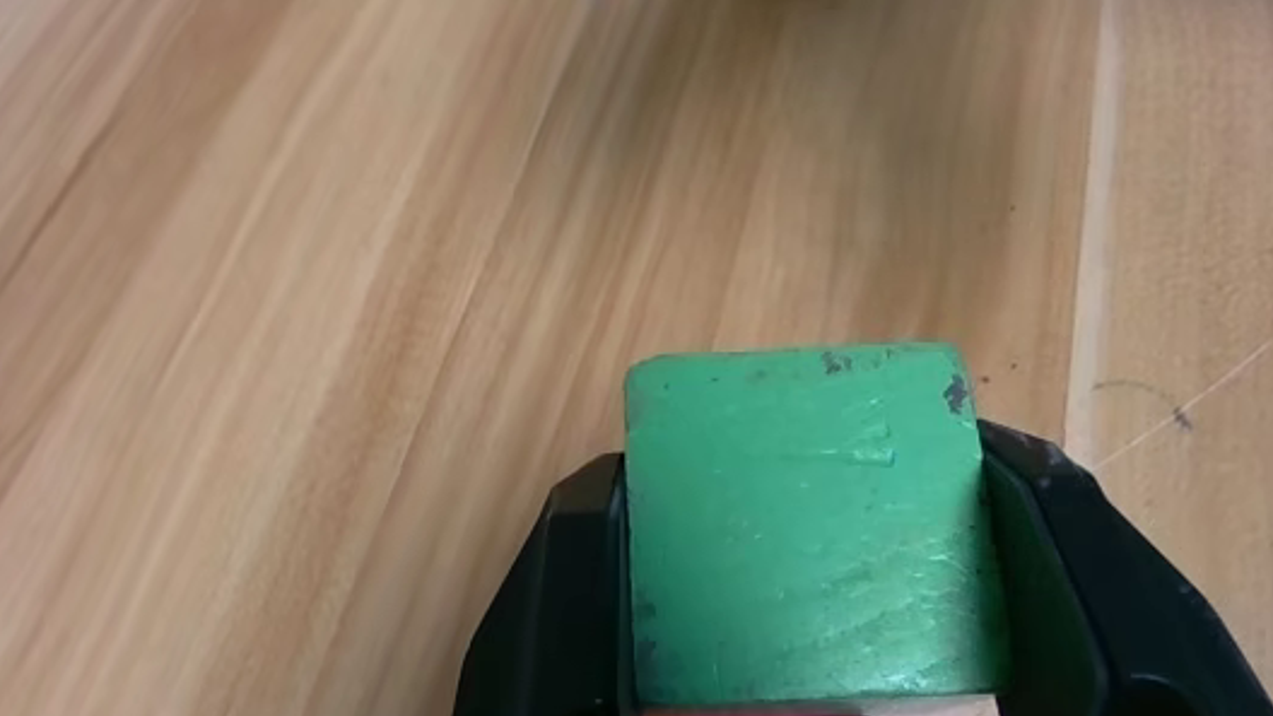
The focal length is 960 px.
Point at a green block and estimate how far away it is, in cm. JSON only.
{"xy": [804, 483], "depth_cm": 10.7}
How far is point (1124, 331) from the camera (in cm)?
22.0
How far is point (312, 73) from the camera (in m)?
0.25
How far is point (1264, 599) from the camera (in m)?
0.19
